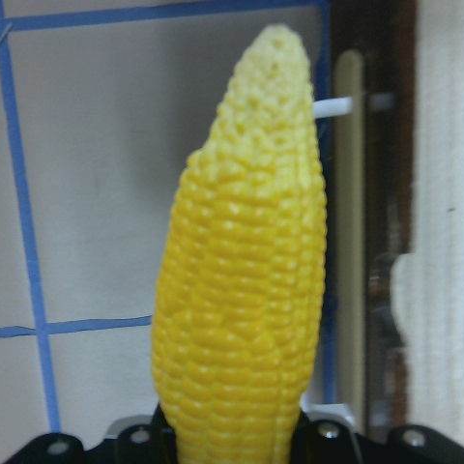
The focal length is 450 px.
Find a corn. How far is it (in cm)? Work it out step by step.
Pixel: (242, 279)
Edges: (167, 238), (323, 253)
Apparent span = sqrt((323 - 167)^2 + (253 - 238)^2) = 157 px
Real span: about 4.0 cm
Distance = focal length * real span / apparent span = 450 * 4.0 / 157 = 11.5 cm
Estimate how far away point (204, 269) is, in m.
0.11
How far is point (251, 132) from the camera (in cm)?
10.3
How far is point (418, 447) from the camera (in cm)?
10.2
